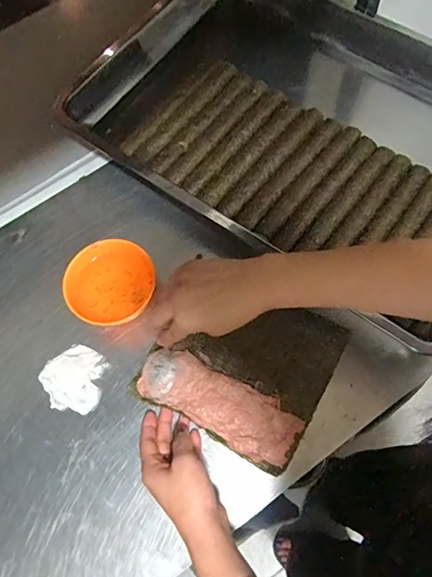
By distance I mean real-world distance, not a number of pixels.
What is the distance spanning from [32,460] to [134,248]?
0.868 feet

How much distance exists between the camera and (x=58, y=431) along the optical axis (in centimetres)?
50.6

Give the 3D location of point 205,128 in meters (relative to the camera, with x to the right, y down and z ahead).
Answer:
(-0.014, -0.214, 0.624)

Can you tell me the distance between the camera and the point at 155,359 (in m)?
0.499

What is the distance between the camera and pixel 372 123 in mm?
704

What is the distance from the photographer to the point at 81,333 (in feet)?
1.794

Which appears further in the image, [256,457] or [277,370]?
[277,370]

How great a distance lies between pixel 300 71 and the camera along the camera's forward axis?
74.0 centimetres

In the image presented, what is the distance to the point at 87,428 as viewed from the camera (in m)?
0.505

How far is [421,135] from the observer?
0.665 m

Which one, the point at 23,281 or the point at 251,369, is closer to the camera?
the point at 251,369

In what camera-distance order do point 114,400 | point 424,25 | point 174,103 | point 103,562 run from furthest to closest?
point 424,25 > point 174,103 > point 114,400 > point 103,562

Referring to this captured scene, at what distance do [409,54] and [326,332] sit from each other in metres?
0.413

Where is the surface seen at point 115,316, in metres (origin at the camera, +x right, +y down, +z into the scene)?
(-0.119, 0.034, 0.540)

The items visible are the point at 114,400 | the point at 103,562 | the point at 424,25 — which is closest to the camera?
the point at 103,562

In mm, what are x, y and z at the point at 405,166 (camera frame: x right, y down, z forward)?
(239, -152, 571)

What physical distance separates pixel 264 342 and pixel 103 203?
0.293m

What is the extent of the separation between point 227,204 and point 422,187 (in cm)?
23.9

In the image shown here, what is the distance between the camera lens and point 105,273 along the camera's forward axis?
0.536 meters

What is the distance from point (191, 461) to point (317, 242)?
0.294m

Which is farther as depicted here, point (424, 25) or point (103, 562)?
point (424, 25)

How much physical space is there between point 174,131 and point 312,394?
38.8 cm

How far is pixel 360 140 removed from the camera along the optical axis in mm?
588
